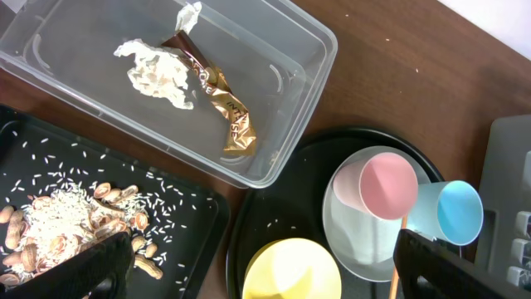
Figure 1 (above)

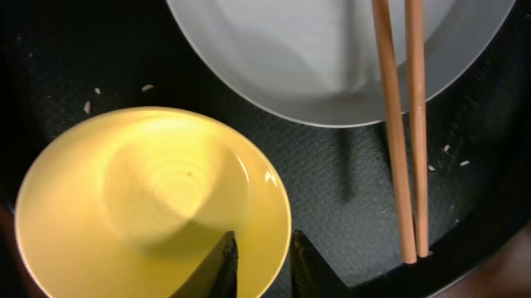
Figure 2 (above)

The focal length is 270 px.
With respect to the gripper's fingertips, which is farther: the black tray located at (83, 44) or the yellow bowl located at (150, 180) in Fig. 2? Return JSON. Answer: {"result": "black tray"}
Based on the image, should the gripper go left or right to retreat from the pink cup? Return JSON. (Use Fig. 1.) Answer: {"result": "left"}
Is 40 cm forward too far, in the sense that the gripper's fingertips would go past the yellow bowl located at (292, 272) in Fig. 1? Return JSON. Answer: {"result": true}
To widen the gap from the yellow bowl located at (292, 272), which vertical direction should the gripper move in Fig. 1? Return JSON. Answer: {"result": "up"}
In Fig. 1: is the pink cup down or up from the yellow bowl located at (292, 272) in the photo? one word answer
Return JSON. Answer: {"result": "up"}
